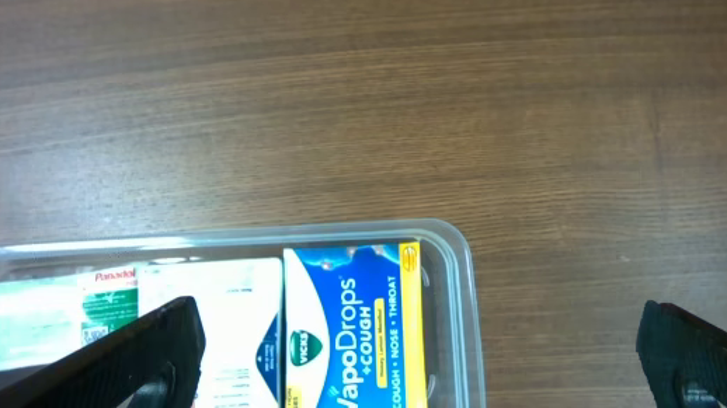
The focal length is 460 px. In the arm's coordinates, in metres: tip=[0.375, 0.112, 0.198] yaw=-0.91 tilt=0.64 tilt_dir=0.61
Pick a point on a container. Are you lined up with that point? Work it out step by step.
Container: pixel (30, 261)
Where the gripper would land, going straight down: (420, 277)
Error right in the picture ≈ -0.257 m
Error up in the picture ≈ 0.005 m
Picture right, in the arm's axes = (cos(yaw), sin(yaw)) = (cos(-0.91), sin(-0.91)) = (0.614, -0.790)
Picture up, in the arm's axes = (-sin(yaw), cos(yaw)) = (0.790, 0.614)
Move = error right · picture right + error up · picture up = -0.257 · (0.614, -0.790) + 0.005 · (0.790, 0.614) = (-0.154, 0.206) m
Goal = tip + move = (0.375, 0.112) + (-0.154, 0.206) = (0.221, 0.318) m
Length of the move = √((-0.154)² + 0.206²) = 0.257 m
Lined up (within 0.02 m)? 0.257 ≥ 0.02, so no
